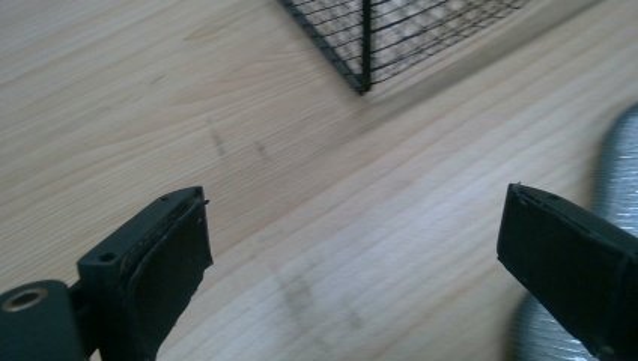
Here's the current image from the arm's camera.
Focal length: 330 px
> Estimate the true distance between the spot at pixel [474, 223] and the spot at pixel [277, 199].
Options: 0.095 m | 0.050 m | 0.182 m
0.095 m
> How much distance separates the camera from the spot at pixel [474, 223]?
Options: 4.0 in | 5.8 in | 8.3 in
5.8 in
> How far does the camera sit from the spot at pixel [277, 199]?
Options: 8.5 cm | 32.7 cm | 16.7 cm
16.7 cm
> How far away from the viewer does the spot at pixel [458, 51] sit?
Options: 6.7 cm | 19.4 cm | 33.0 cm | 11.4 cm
19.4 cm
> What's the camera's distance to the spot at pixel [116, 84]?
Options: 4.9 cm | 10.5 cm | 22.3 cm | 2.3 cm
22.3 cm
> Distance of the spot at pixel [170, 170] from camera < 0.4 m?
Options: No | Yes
Yes
